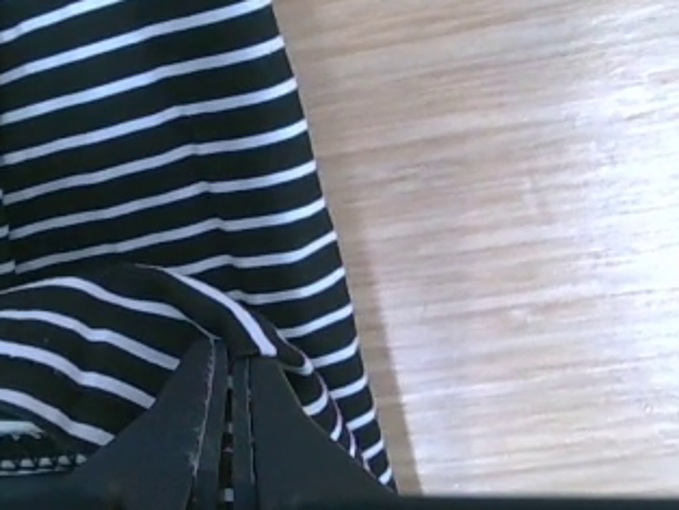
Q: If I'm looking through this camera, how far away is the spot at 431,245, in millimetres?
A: 209 mm.
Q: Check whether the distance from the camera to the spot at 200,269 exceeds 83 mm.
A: Yes.
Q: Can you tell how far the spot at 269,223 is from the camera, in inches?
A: 7.6 in.
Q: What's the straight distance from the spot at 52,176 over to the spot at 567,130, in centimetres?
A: 12.1 cm.
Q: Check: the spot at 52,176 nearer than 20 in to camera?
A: Yes.
